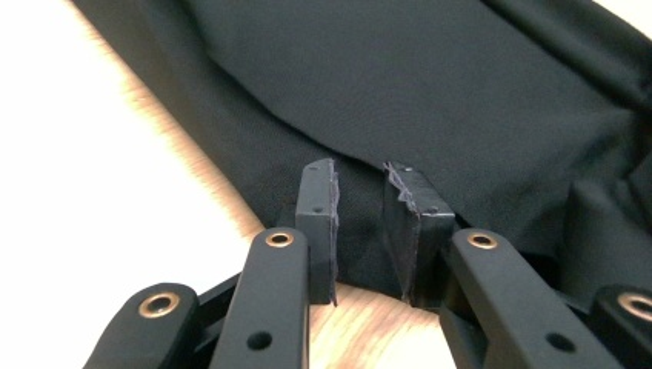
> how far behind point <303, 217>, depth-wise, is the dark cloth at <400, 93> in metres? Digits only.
0.097
